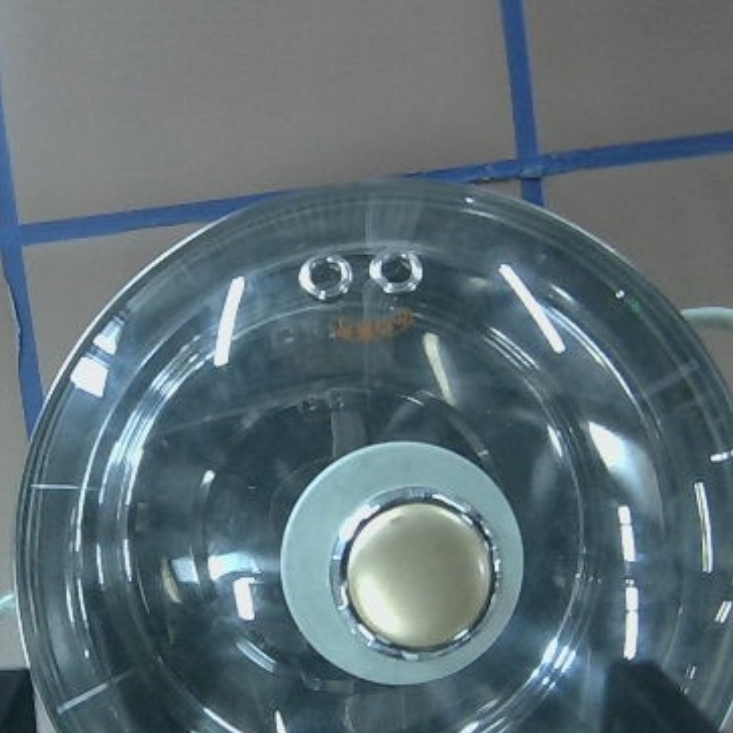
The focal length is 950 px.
The remaining forward travel before the fingers are even with the pot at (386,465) is 11.2 cm.
The arm's lateral step to align the jaws with the pot is 2.5 cm to the right.
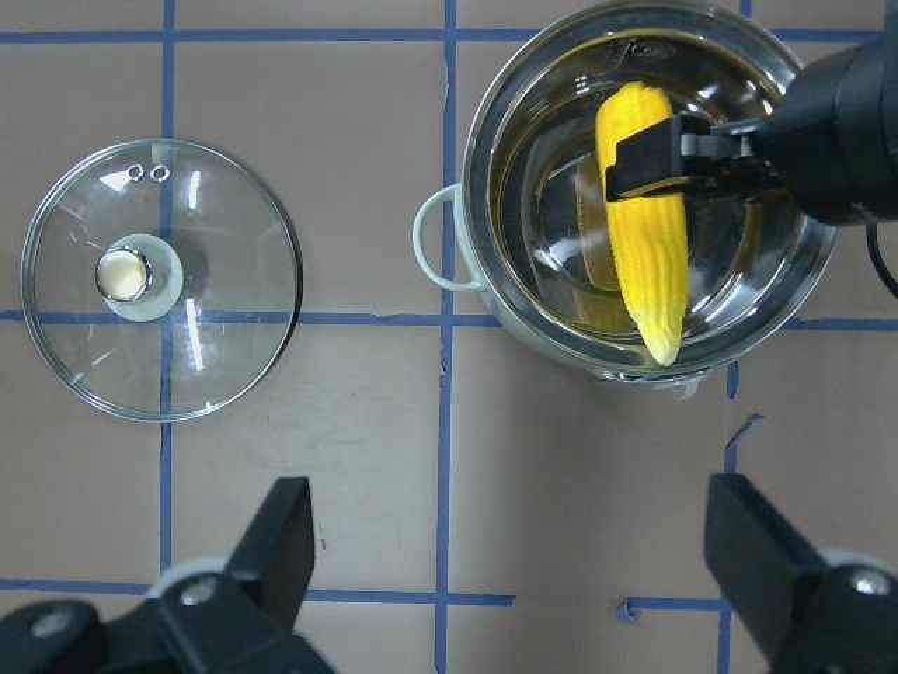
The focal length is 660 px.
The remaining forward travel before the fingers are even with the pot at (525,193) is 36.6 cm.
The arm's lateral step to align the jaws with the pot is 3.0 cm to the right.
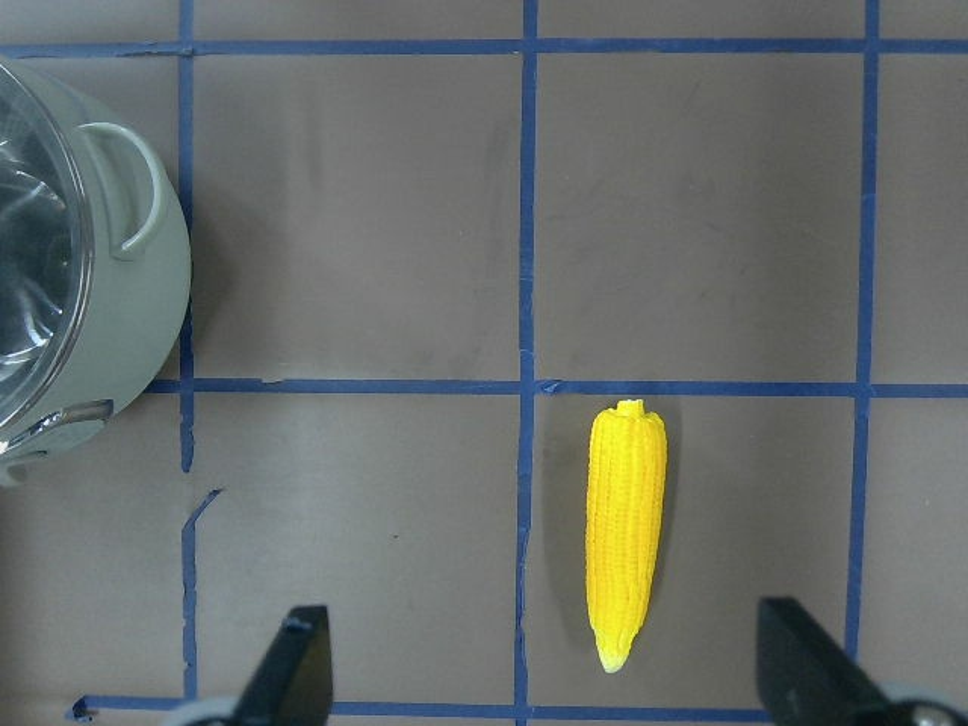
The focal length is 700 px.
The remaining forward travel before the fingers are even with the corn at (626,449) is 29.5 cm.
The arm's lateral step to align the jaws with the corn is 7.6 cm to the right.
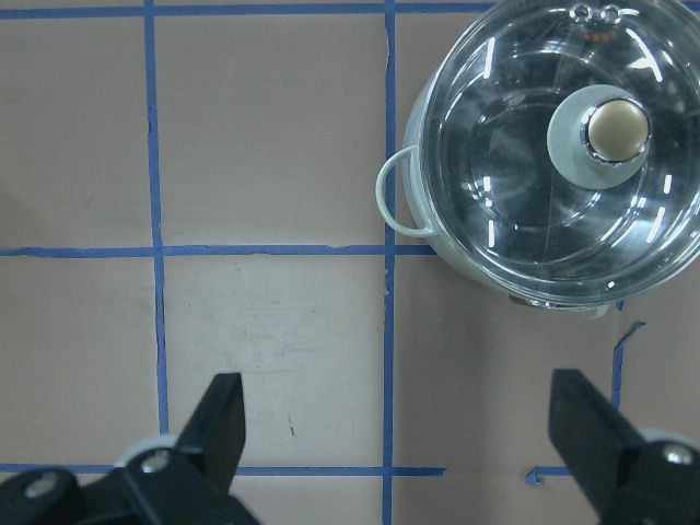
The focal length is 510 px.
The remaining forward travel before the fingers are even with the pot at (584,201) is 33.1 cm.
The arm's lateral step to align the jaws with the pot is 19.0 cm to the right.
